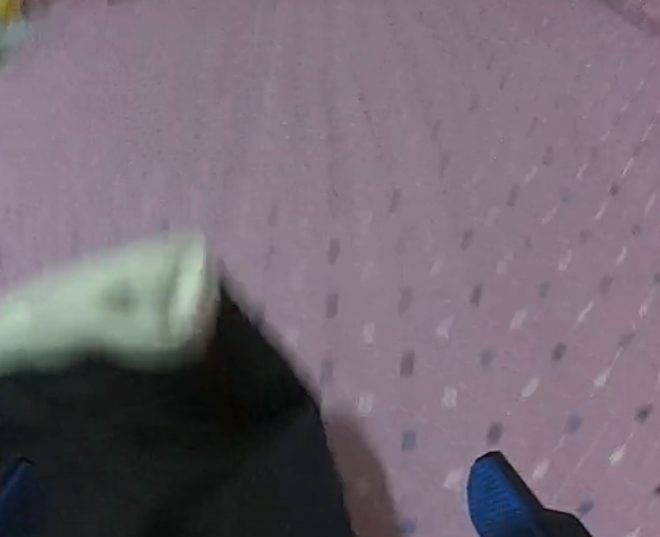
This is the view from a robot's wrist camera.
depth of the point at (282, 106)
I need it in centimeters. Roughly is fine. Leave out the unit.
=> 58
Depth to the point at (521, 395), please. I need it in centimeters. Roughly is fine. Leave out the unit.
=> 30
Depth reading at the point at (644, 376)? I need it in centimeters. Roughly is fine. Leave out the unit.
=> 30
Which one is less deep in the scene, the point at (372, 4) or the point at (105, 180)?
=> point at (105, 180)
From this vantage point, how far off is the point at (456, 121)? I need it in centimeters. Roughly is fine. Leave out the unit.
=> 51
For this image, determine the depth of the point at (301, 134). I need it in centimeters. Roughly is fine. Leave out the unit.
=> 53
